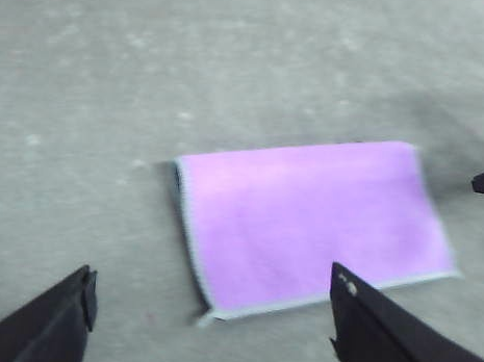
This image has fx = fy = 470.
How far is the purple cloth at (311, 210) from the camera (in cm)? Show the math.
Actual size ≈ 12.5 cm
Opposite edges: (299, 147), (328, 291)
Size in the image = √((328 - 299)² + (291 - 147)²) = 147 px
Distance from the camera = focal length · actual size / size in the image = 470 · 12.5 / 147 = 40.0 cm
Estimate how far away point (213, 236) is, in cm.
34.2
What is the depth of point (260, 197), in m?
0.373
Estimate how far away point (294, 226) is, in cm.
37.2
